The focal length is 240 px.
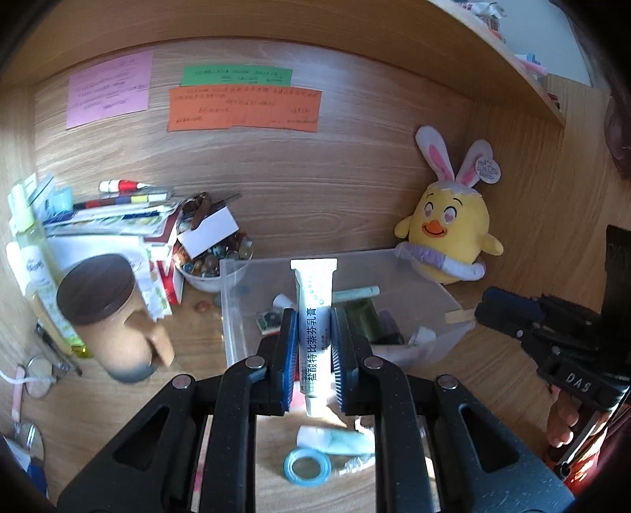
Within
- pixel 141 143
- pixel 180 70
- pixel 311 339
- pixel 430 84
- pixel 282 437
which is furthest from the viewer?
pixel 430 84

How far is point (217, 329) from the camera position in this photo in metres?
0.272

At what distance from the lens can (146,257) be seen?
209 millimetres

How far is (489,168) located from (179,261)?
51.4 centimetres

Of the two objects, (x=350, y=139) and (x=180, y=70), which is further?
(x=350, y=139)

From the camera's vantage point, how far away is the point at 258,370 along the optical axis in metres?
0.075

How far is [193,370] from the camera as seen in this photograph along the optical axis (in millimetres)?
217

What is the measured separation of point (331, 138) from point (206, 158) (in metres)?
0.183

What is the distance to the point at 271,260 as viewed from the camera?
27.7 cm

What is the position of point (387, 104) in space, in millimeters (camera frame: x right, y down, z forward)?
(115, -240, 320)

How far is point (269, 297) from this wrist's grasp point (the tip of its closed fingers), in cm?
18.9

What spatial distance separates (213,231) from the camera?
274 mm

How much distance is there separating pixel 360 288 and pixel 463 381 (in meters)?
0.202

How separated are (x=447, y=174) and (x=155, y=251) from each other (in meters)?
0.461

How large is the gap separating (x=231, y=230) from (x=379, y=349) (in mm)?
216

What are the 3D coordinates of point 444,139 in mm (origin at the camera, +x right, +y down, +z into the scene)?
(253, -225, 383)

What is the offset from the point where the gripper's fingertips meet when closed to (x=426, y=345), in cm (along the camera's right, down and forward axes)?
(10.4, 4.9, 6.7)

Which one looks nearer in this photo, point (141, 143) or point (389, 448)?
point (389, 448)

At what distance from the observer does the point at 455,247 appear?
0.335 metres

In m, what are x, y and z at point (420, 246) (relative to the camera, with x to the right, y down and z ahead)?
(0.169, -0.014, 0.363)

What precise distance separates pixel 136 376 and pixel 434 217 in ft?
1.519

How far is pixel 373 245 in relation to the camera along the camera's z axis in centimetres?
47.6

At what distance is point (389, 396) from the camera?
0.062m

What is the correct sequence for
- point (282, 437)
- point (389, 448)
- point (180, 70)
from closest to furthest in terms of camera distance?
point (389, 448), point (282, 437), point (180, 70)

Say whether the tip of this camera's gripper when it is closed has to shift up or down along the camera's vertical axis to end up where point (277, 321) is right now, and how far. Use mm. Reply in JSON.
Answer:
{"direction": "down", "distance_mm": 42}

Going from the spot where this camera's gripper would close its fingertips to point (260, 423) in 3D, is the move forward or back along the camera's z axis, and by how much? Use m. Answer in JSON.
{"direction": "forward", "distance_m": 0.054}

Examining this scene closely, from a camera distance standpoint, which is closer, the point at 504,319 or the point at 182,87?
the point at 504,319
